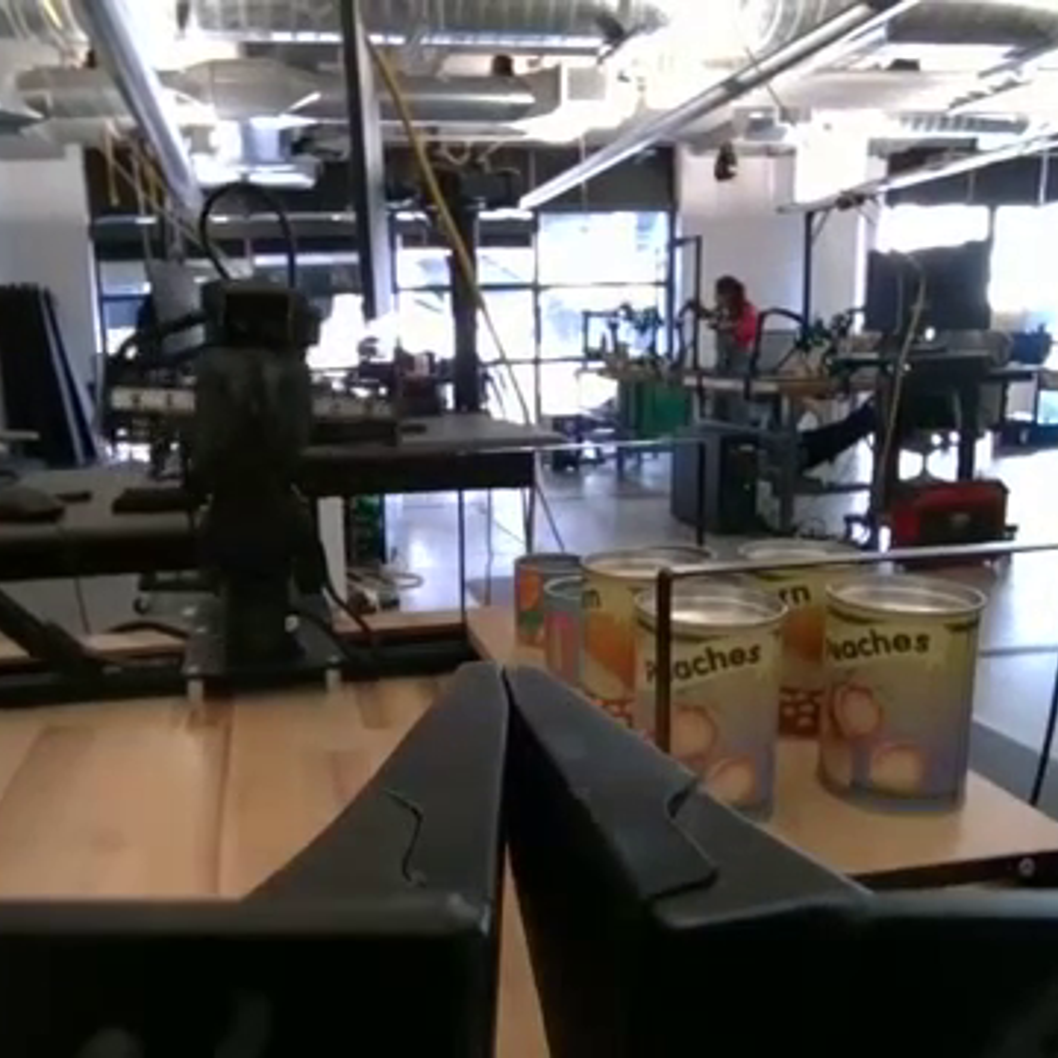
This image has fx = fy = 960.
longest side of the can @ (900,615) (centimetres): 11
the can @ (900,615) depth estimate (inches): 17
